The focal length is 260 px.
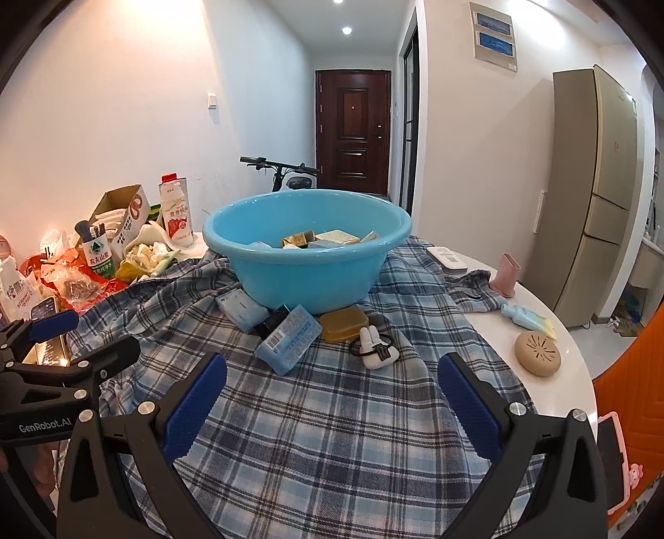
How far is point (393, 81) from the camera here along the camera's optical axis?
290.1 cm

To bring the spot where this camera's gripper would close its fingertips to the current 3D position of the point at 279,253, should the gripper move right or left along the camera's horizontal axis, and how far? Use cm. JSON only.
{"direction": "left", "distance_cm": 5.1}

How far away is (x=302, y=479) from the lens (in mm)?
163

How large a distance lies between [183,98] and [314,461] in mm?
1483

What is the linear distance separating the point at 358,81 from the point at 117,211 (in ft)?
13.19

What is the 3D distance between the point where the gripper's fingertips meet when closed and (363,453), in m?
0.13

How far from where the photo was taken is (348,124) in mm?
3471

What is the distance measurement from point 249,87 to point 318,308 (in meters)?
1.96

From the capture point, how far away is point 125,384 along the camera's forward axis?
0.644 ft

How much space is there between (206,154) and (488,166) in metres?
1.73

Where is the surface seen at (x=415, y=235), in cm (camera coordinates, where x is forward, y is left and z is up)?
(165.4, -57.1, 30.4)

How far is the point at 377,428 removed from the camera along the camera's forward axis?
208 mm

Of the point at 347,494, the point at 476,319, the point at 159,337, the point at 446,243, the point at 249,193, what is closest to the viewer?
the point at 347,494

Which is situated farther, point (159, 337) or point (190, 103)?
point (190, 103)

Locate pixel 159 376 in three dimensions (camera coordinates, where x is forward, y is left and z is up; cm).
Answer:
(24.2, 20.9, -11.7)

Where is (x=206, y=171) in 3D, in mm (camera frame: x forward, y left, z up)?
(1252, 725, 628)

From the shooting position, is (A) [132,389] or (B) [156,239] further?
(B) [156,239]

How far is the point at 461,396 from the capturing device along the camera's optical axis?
0.08 m

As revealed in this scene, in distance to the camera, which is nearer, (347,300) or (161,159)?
(347,300)

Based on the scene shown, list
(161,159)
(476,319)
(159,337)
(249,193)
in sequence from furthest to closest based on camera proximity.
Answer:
1. (249,193)
2. (161,159)
3. (476,319)
4. (159,337)

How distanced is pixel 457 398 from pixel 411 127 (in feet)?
8.96

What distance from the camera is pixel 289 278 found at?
0.923ft

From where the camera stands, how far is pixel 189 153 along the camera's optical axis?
3.513 ft

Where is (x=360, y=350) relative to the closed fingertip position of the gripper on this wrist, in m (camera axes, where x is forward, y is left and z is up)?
(0.152, -0.031, -0.044)

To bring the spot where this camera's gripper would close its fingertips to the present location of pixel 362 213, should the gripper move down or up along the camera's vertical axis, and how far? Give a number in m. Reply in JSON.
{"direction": "up", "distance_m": 0.158}

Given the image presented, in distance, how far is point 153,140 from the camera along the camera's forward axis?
2.632 ft

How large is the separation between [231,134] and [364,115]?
2776 millimetres
